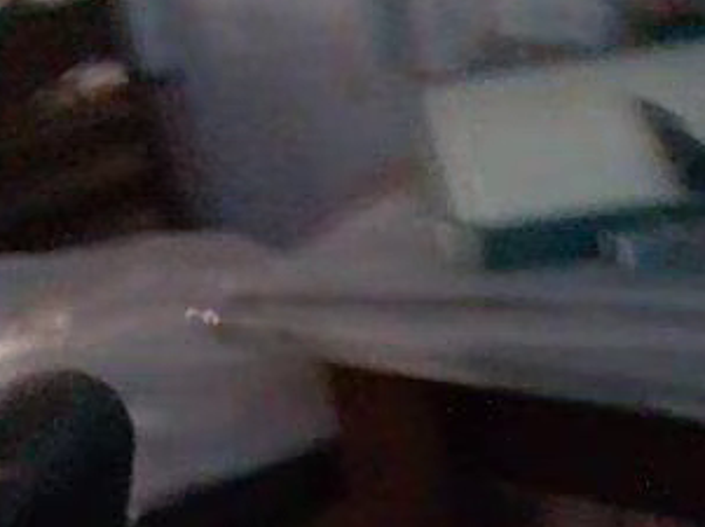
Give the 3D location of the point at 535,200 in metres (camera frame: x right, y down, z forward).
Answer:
(0.090, -0.030, 0.472)

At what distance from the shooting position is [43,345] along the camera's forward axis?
82.8 centimetres

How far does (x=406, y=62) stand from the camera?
1069 millimetres

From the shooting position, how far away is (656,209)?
0.442m

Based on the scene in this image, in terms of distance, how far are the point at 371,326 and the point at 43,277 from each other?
61.9cm

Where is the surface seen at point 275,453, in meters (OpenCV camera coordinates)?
(-0.071, 0.174, 0.862)

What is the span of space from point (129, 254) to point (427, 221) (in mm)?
529

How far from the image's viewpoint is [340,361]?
0.424 meters

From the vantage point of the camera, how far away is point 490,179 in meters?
0.515

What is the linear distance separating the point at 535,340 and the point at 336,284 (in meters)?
0.120

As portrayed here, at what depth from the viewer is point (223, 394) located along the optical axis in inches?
32.89

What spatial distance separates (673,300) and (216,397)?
51.9cm

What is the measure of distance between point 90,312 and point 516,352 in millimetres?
585

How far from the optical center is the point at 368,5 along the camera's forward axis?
107.9 centimetres

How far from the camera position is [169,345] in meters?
0.829

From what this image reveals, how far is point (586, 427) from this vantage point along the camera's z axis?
1.255 ft

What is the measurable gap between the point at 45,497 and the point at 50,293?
0.893 metres

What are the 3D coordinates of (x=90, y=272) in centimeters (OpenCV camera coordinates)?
(-26.0, 1.1, 96.0)
